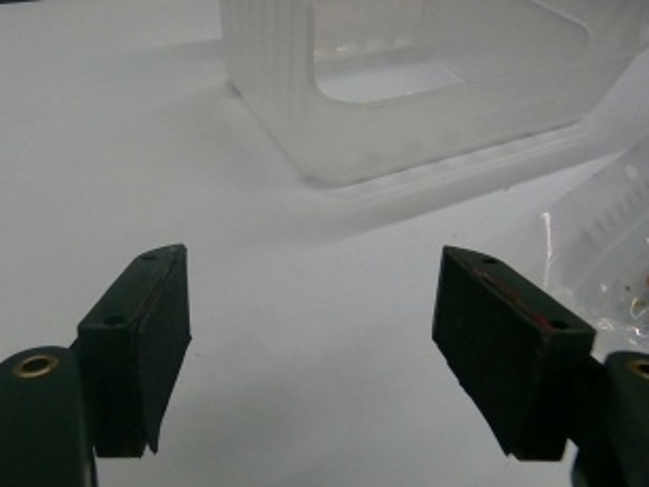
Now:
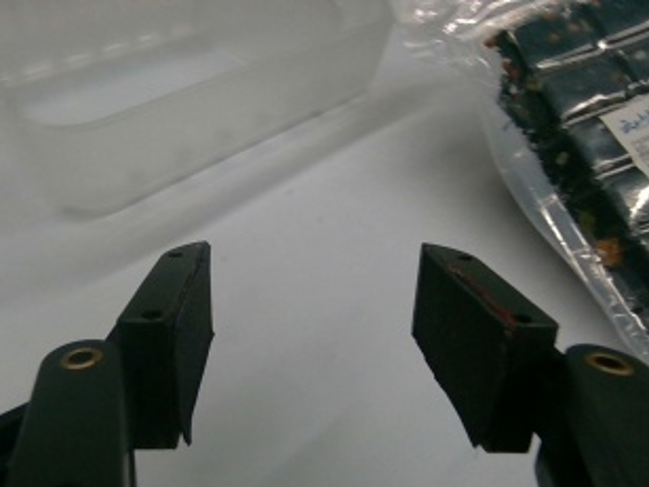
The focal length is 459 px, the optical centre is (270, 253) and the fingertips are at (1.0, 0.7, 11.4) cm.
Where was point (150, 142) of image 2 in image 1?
[397, 131]
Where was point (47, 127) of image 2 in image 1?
[329, 100]
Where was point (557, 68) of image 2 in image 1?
out of view
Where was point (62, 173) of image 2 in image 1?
[323, 144]
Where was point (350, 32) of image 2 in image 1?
[588, 60]
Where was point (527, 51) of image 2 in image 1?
out of view
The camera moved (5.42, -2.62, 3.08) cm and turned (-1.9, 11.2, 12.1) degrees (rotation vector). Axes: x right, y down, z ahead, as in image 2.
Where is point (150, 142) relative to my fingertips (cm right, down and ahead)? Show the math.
Same point in image 1: (397, 131)
Lens distortion: small
With the camera's turn undone = (397, 131) rotated by (1.9, -11.2, -12.1) degrees = (277, 104)
Disparity in x = 277 - 150 = 127 px
Pixels from centre = 277 - 270 = 7 px
Depth = (focal length × move right - pixels from centre × move ahead) / disparity = (459 × 5.42 - 7 × 3.08) / 127 = (2487.78 - 21.56) / 127 = 2466.22 / 127 = 19.4 cm
Right of the camera = (x - centre x) × depth / focal length = (150 - 270) × 19.4 / 459 = -5.1 cm
Down from the camera = (y - centre y) × depth / focal length = (142 - 253) × 19.4 / 459 = -4.7 cm
From the fingertips = (right, down, depth) - fingertips = (-5.1, -4.7, 19.4) - (1.0, 0.7, 11.4) = (-6.1, -5.4, 8.0) cm
If I closed now, would that point be between the fingertips? no
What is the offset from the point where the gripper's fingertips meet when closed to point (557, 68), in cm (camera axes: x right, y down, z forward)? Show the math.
Same point in image 1: out of view, so can't triangulate
Depth ≈ 19.8 cm
Right of the camera ≈ 12.5 cm
Down from the camera ≈ -8.1 cm
From the fingertips = (right, down, depth) - fingertips = (12.5, -8.1, 19.8) - (1.0, 0.7, 11.4) = (11.5, -8.8, 8.4) cm
If I closed now, would that point be between the fingertips? no
